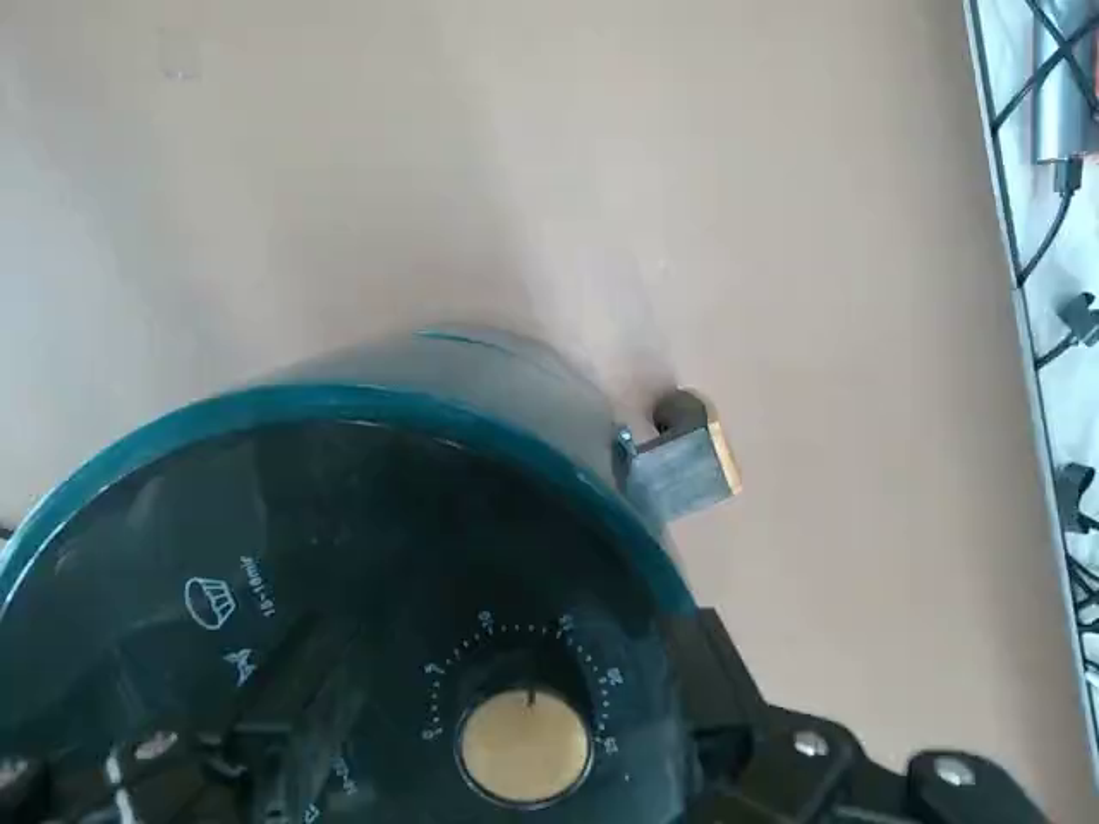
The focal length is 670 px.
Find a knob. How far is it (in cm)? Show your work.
Position in the image: (528, 745)
Edges: (461, 745), (588, 745)
Size in pixels = 588 - 461 = 127 px
Physical size: about 3.1 cm
Depth = focal length * physical size / size in pixels = 670 * 3.1 / 127 = 16.4 cm
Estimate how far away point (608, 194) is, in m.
0.408
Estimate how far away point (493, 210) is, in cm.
40.9
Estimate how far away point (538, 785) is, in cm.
16.2
